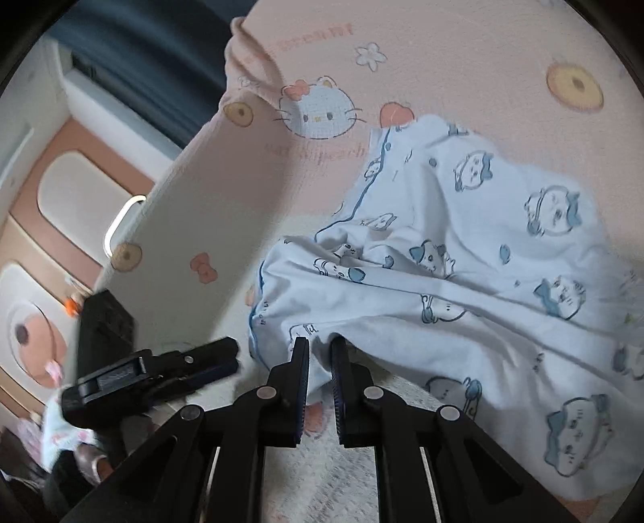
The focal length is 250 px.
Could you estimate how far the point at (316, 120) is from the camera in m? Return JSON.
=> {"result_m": 0.418}
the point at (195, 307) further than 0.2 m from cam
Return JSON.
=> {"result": true}
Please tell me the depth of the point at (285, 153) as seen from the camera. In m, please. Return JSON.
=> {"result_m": 0.444}
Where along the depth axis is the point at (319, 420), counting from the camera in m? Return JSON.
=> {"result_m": 0.165}
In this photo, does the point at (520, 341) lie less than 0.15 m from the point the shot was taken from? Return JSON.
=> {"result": true}
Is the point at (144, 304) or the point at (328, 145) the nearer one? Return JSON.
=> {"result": "point at (144, 304)"}
